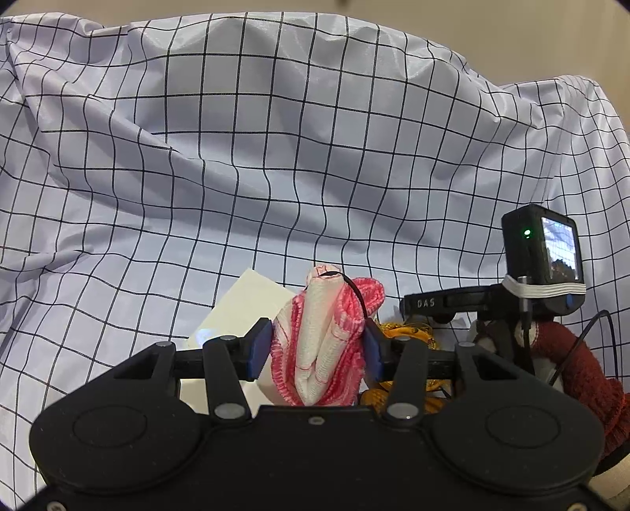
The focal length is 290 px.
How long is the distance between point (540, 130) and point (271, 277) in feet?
1.362

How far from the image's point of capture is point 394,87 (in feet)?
0.877

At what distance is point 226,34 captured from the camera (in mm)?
207

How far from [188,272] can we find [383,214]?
0.778ft

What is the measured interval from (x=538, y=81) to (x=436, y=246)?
30.6cm

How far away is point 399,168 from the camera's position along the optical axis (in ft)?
1.045

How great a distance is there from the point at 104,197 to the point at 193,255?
0.129 m

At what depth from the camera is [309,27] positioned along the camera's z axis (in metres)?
0.226

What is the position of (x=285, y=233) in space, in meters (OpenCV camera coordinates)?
(-0.039, -0.028, 0.344)

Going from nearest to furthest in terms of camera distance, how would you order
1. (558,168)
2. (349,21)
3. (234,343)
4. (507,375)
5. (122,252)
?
(507,375), (234,343), (349,21), (122,252), (558,168)

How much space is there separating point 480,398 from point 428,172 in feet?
1.055

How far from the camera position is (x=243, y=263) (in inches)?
12.62

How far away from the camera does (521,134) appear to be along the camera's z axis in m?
0.304

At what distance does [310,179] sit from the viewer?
1.060 ft

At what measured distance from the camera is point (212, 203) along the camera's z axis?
0.983 feet

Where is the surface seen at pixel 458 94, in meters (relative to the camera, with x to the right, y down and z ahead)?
(0.163, -0.189, 0.275)

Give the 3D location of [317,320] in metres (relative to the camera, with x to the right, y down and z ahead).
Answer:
(0.000, 0.029, 0.130)

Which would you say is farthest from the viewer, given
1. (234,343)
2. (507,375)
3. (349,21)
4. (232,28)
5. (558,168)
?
(558,168)

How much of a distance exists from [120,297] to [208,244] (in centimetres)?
11.9

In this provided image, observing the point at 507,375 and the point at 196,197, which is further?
the point at 196,197

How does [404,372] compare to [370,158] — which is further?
[370,158]

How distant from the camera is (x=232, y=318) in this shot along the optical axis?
0.210 metres
